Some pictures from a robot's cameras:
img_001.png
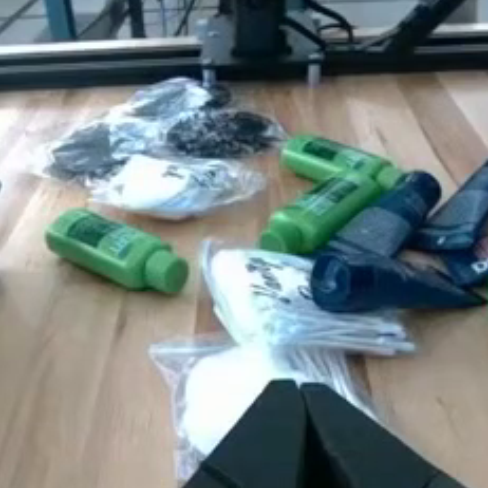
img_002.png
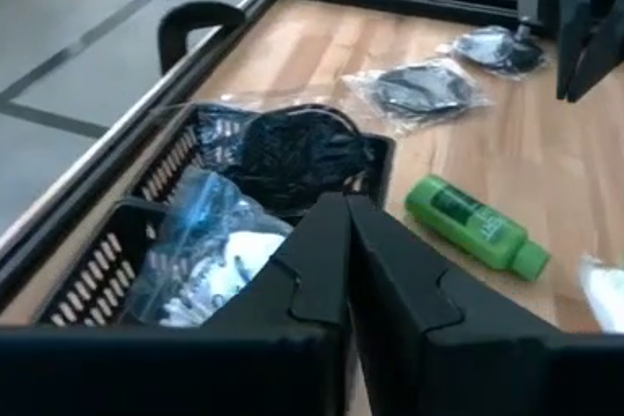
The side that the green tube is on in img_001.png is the left.
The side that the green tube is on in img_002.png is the right.
